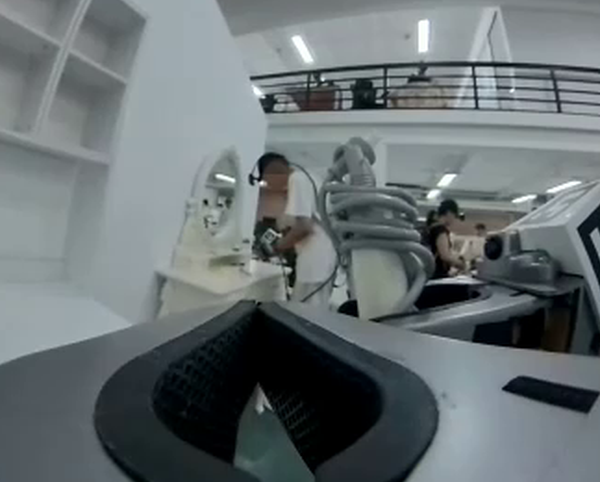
Input: Depth estimate for the point at (10, 32), please.
Output: 0.41 metres
Input: What's the z-distance of the point at (262, 114) from the camera?
Output: 2.49 metres
Input: If I'm looking through this camera, how far away is the point at (484, 195)?
Output: 5.36 metres
Input: Need depth of the point at (134, 25) from the camera.
Output: 0.82 metres
Input: what is distance of the point at (247, 182) to the camera
Output: 2.30 metres
Input: What's the depth to the point at (163, 110)?
Output: 1.31 metres
Input: distance the point at (134, 25) and the point at (163, 110)
Output: 0.53 metres
Input: Judge whether the point at (160, 75) lies more than 2.8 metres away from the camera.
Output: no
